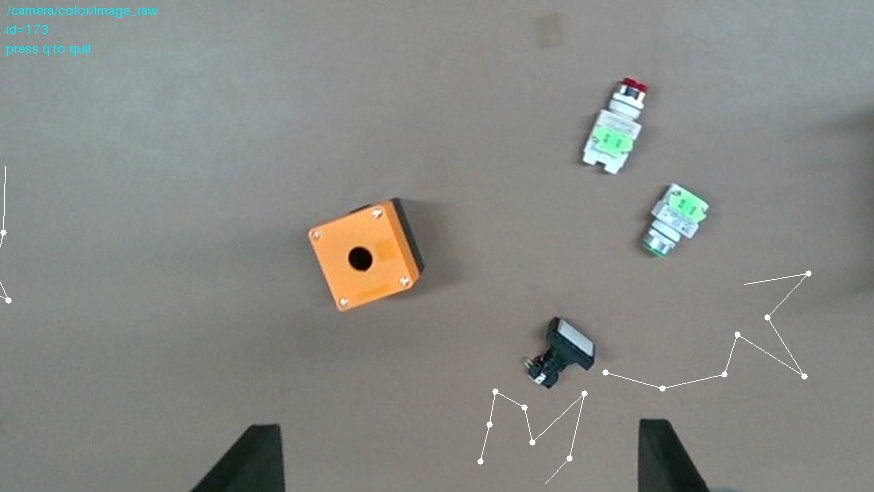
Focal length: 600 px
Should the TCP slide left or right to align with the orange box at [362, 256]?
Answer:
left
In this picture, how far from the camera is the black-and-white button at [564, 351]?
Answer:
about 0.558 m
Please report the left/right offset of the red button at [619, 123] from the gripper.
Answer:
right 0.113 m
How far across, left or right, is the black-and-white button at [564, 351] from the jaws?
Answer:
right 0.068 m
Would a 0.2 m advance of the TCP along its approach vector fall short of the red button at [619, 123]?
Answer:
yes
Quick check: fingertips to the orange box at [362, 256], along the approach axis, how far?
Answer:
about 0.365 m
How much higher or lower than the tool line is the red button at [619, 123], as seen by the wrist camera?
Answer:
up 0.103 m
